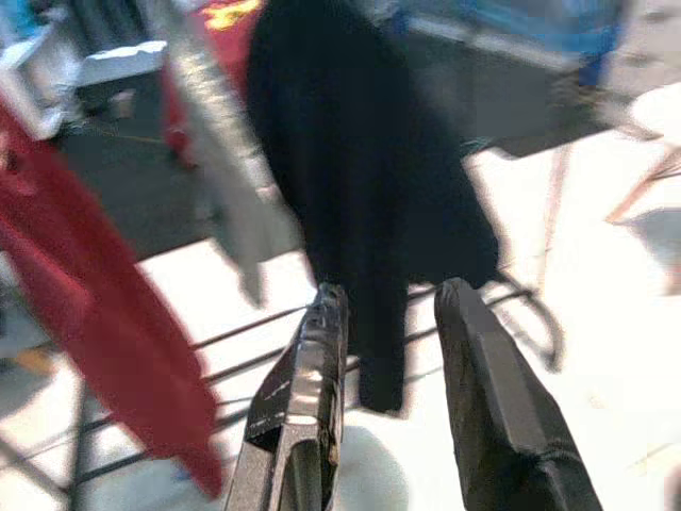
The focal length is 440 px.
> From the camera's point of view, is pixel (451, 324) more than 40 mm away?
Yes
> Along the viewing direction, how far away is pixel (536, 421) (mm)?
About 63 mm
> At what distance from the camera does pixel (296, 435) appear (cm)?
About 6.1 cm
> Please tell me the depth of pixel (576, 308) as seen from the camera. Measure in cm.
About 104.2 cm
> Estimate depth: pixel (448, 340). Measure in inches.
About 3.5 in
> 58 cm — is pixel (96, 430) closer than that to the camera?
No
